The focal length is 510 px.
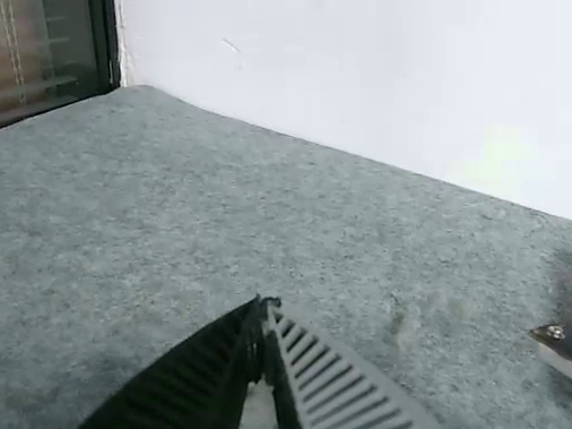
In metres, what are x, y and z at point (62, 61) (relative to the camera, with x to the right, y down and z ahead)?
(-0.238, -0.163, 0.554)

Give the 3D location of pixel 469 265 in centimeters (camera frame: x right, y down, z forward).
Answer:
(13.0, 3.6, 36.2)

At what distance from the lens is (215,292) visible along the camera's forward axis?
0.314 m

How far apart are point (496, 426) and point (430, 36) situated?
0.987 ft

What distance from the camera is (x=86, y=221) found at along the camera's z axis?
0.363 meters

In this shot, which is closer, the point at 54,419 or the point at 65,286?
the point at 54,419

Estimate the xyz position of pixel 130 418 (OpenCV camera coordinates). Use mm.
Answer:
(-27, 35, 88)

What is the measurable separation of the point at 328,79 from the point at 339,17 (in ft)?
0.178

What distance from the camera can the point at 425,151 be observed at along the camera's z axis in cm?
46.4

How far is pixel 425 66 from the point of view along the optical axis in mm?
432

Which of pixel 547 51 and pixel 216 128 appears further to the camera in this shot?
pixel 216 128

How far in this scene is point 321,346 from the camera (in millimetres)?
112

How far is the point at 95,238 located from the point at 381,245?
0.201m

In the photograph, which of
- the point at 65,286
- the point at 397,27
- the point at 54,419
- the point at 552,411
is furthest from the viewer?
the point at 397,27

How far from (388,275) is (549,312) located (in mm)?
104

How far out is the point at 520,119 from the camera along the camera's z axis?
0.416 metres

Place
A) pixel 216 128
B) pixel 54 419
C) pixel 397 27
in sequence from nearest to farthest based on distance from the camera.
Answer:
1. pixel 54 419
2. pixel 397 27
3. pixel 216 128

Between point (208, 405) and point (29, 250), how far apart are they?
0.282 metres

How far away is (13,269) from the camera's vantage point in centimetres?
31.3

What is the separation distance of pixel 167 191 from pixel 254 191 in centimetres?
7.0

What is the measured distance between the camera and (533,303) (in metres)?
0.333

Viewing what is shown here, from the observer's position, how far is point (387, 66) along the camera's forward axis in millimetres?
446
